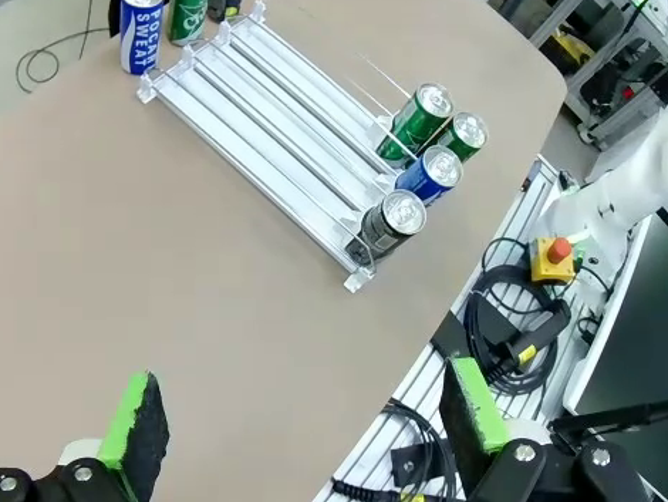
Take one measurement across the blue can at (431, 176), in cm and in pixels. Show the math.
Physical span ≈ 4.9 cm
Opposite edges: (415, 160), (446, 191)
Span in the image = sqrt((446 - 415)^2 + (191 - 160)^2) = 44 px
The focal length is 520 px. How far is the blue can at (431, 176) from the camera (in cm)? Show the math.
Distance from the camera = focal length * physical span / span in the image = 520 * 4.9 / 44 = 57.9 cm
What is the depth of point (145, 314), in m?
0.557
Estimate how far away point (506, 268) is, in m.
0.874
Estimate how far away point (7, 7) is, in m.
1.734
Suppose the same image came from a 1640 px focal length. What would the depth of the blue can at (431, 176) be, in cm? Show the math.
Distance from the camera = focal length * physical span / span in the image = 1640 * 4.9 / 44 = 182.6 cm
